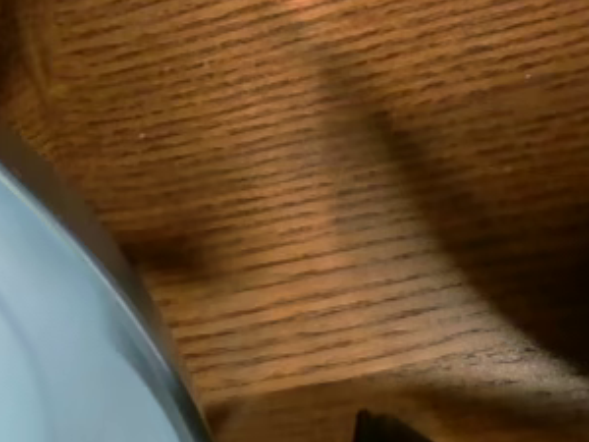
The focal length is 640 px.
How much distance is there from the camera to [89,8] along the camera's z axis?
104 mm

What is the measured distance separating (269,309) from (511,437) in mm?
56

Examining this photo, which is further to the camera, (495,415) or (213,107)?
(495,415)

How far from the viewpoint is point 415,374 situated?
0.13m

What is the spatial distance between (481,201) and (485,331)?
1.04 inches

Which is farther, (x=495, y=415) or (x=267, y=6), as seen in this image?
(x=495, y=415)

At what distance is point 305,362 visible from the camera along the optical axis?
0.429ft

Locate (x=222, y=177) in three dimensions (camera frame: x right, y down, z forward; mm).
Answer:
(-13, -8, 116)

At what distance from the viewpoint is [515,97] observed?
116 millimetres

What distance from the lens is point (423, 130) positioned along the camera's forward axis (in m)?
0.12

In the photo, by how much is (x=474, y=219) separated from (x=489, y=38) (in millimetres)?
32

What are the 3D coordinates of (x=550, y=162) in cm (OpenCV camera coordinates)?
(4.3, -1.0, 12.0)

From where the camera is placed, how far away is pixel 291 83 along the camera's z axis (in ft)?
0.37

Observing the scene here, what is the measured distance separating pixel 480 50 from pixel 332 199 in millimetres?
35

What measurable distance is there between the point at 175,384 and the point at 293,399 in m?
0.06

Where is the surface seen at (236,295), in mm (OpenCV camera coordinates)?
(-12, 14, 125)

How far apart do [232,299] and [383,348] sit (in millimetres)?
31

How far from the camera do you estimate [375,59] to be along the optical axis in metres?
0.11

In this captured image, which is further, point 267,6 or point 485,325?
point 485,325

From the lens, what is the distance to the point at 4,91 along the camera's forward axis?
0.352 feet

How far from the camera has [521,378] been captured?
0.443 ft
